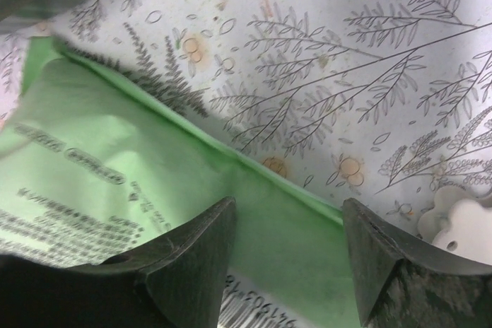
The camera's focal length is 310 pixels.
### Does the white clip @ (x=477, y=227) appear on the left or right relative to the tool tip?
Right for the white clip @ (x=477, y=227).

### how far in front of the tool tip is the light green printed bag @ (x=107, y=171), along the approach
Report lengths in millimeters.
About 11mm.

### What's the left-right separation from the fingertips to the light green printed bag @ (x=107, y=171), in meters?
0.087m to the left to line up with the light green printed bag @ (x=107, y=171).

